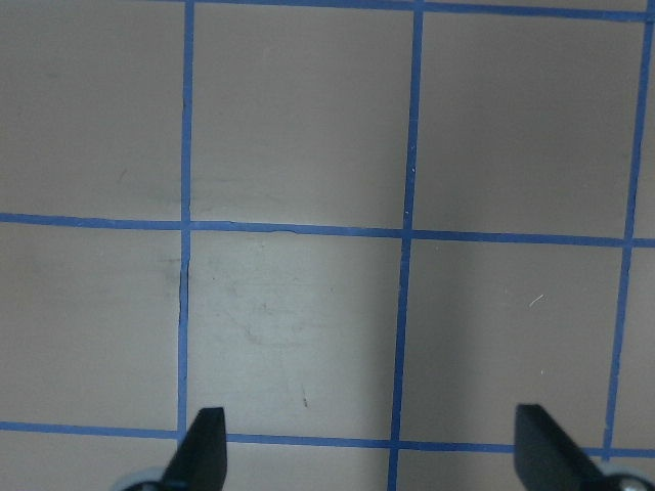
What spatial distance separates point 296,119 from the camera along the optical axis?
50.6 centimetres

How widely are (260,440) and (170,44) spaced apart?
0.444 meters

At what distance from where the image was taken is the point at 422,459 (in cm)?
53.6

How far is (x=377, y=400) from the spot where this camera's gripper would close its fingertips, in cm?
39.0

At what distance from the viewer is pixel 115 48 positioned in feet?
1.641

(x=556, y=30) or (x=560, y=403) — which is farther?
(x=560, y=403)

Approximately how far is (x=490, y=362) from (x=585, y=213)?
193 millimetres

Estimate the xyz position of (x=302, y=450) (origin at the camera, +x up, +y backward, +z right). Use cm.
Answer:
(-23.4, -53.7, -3.4)

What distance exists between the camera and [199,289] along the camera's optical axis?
0.522m

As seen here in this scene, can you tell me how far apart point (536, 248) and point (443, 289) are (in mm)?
111

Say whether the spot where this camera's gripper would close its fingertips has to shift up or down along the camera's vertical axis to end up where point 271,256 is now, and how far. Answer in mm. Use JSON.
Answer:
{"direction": "up", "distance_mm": 46}

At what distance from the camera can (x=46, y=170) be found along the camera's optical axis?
51.1 centimetres

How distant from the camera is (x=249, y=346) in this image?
52.7 cm

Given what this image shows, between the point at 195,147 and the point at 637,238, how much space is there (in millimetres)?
488

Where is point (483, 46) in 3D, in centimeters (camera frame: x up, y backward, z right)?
(20.9, -49.8, 16.0)

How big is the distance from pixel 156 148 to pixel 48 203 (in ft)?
0.435

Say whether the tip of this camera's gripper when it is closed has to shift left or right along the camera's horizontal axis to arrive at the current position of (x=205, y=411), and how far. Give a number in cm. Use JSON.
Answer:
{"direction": "left", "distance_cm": 5.0}

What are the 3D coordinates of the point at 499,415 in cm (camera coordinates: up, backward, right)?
(-19.3, -53.2, 18.9)

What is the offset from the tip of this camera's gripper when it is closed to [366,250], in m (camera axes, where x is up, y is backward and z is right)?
(0.052, -0.357, 0.026)

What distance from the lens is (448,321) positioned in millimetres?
523

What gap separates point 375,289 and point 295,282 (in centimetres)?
8.8

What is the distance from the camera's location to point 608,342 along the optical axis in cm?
52.4

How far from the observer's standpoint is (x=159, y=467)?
1.767 ft
